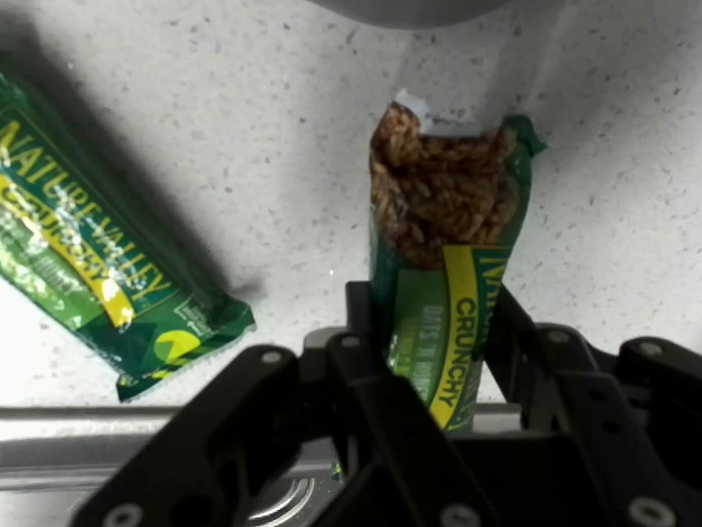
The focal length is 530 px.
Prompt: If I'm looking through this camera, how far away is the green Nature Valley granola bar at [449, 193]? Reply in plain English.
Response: The green Nature Valley granola bar at [449, 193] sits 13.2 centimetres from the camera.

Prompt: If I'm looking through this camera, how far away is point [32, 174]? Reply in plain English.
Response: Point [32, 174] sits 13.3 centimetres from the camera.

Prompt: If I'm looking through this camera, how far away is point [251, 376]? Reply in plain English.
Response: Point [251, 376] sits 11.2 centimetres from the camera.

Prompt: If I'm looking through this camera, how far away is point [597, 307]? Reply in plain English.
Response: Point [597, 307] sits 24.3 centimetres from the camera.

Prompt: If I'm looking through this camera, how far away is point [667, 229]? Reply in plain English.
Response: Point [667, 229] sits 23.0 centimetres from the camera.

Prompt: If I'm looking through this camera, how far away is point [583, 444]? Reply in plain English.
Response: Point [583, 444] sits 8.7 centimetres from the camera.

